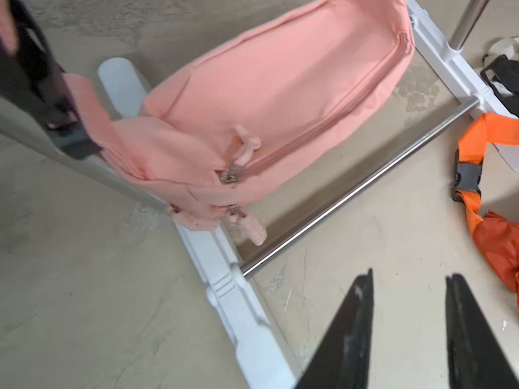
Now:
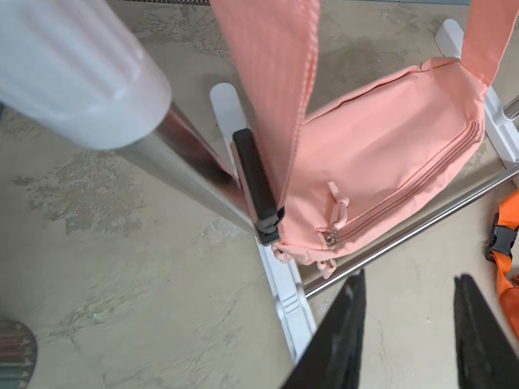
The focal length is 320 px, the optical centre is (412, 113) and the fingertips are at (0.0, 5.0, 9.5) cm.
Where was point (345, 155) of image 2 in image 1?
[257, 97]
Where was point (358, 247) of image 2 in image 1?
[276, 189]
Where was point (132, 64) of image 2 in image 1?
out of view
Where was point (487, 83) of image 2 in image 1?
out of view
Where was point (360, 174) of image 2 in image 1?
[277, 113]
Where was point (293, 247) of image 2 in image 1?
[163, 183]
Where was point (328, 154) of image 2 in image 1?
[234, 98]
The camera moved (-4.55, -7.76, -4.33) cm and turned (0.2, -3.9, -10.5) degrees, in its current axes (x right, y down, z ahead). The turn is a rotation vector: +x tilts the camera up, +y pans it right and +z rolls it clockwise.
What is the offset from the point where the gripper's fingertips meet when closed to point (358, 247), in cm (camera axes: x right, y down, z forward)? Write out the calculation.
In image 1: (276, 189)
Lens distortion: small
With the camera's turn undone = (276, 189) rotated by (-0.2, 3.9, 10.5) degrees = (290, 165)
Parallax in y = 165 - 247 = -82 px
Pixels from centre = 165 - 113 = 52 px
Depth = (focal length · move down - pixels from centre · move ahead) / parallax = (320 · (-7.76) - 52 · (-4.33)) / (-82) = (-2483.2 - (-225.16)) / (-82) = -2258.04 / (-82) = 27.5 cm
Right of the camera ≈ -4.7 cm
Down from the camera ≈ 10.9 cm
From the fingertips = (right, down, depth) - fingertips = (-4.7, 10.9, 27.5) - (0.0, 5.0, 9.5) = (-4.7, 5.9, 18.0) cm
Between the fingers? no
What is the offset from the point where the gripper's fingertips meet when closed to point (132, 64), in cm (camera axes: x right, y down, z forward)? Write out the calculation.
In image 1: out of view, so can't triangulate
Depth by eye ≈ 8.3 cm
Right of the camera = (x - centre x) · depth / focal length = (132 - 412) · 8.3 / 320 = -7.3 cm
Down from the camera = (y - centre y) · depth / focal length = (64 - 113) · 8.3 / 320 = -1.3 cm
From the fingertips = (right, down, depth) - fingertips = (-7.3, -1.3, 8.3) - (0.0, 5.0, 9.5) = (-7.3, -6.3, -1.2) cm
Between the fingers? no
